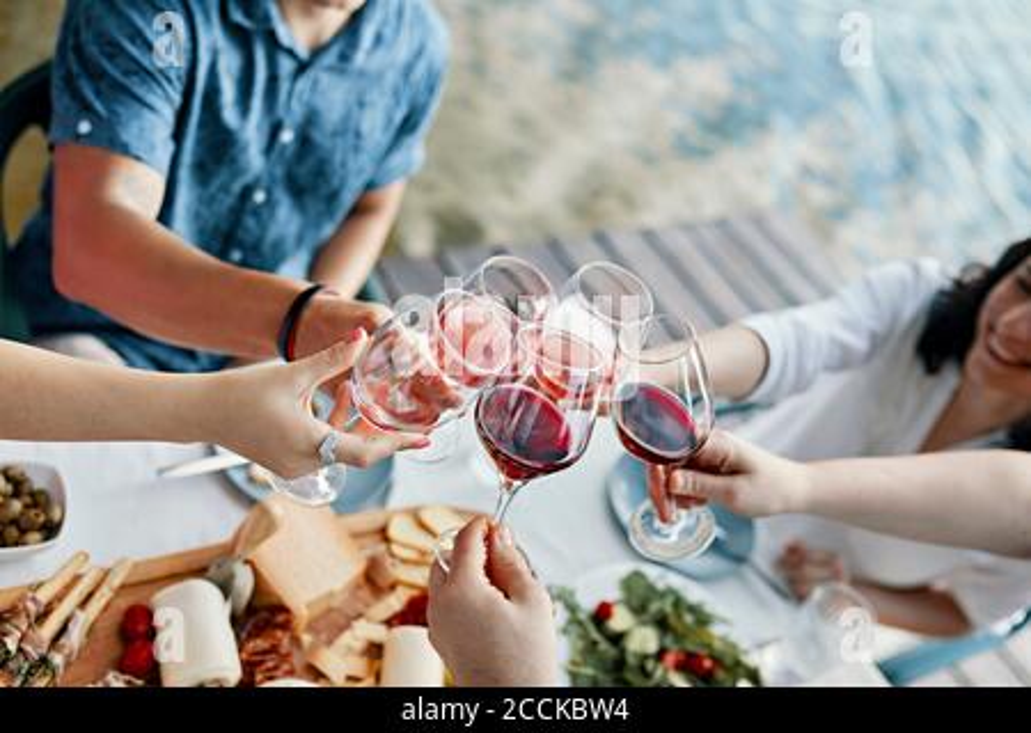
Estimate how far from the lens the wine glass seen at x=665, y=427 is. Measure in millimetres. 1259 mm.
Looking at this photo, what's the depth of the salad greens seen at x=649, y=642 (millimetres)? 1398 mm.
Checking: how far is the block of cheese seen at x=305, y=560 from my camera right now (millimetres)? 1339 mm.
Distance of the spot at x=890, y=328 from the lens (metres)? 1.634 m.
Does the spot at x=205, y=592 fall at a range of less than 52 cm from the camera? No.
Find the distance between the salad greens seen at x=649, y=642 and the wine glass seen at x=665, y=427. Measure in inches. 9.3 in.
